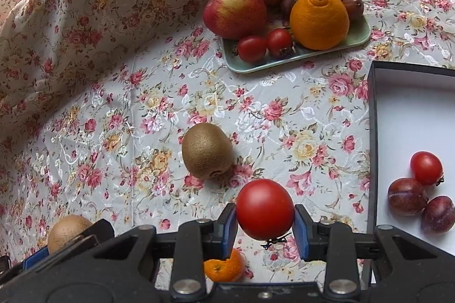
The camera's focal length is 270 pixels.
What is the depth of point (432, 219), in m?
0.20
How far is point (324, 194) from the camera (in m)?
0.25
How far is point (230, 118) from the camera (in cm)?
29.5
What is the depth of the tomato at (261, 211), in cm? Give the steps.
Real size: about 2.8 cm
Edges: (240, 225), (289, 194)
Apparent size = sqrt((289 - 240)^2 + (225 - 194)^2) = 58 px
Distance = focal length * real size / apparent size = 270 * 2.8 / 58 = 13.0 cm
